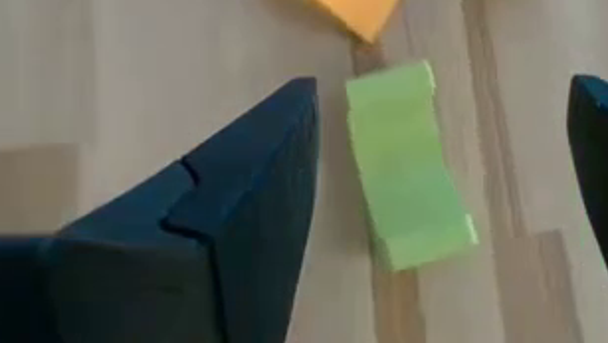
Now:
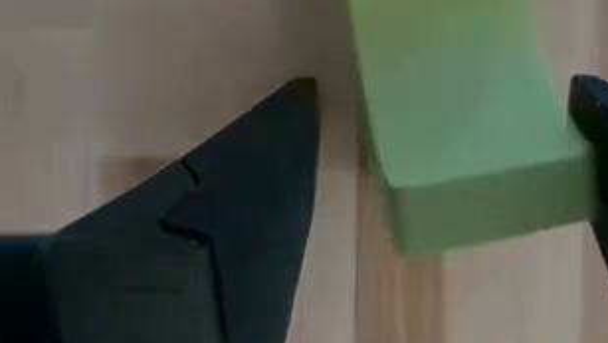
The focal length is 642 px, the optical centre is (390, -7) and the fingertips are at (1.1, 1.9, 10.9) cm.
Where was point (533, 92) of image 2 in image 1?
[446, 191]
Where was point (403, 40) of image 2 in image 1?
[381, 175]
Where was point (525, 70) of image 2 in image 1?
[442, 184]
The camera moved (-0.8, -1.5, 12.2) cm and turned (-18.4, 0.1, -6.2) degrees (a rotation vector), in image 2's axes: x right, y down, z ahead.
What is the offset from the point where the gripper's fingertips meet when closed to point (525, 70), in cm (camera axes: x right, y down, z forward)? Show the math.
In image 1: (442, 184)
Lens distortion: small
Corrected for the turn = (442, 184) rotated by (18.4, -0.1, 6.2) degrees = (430, -23)
Disparity in x = 430 − 525 = -95 px
Pixels from centre = 430 − 390 = 40 px
Depth = (focal length × move right − pixels from centre × move ahead) / disparity = (642 × (-0.8) − 40 × 12.2) / (-95) = (-513.6 − 488) / (-95) = -1001.6 / (-95) = 10.5 cm
Right of the camera = (x − centre x) × depth / focal length = (525 − 390) × 10.5 / 642 = 2.2 cm
Down from the camera = (y − centre y) × depth / focal length = (70 − (-7)) × 10.5 / 642 = 1.3 cm
From the fingertips = (right, down, depth) − fingertips = (2.2, 1.3, 10.5) − (1.1, 1.9, 10.9) = (1.1, -0.6, -0.4) cm
Between the fingers? yes
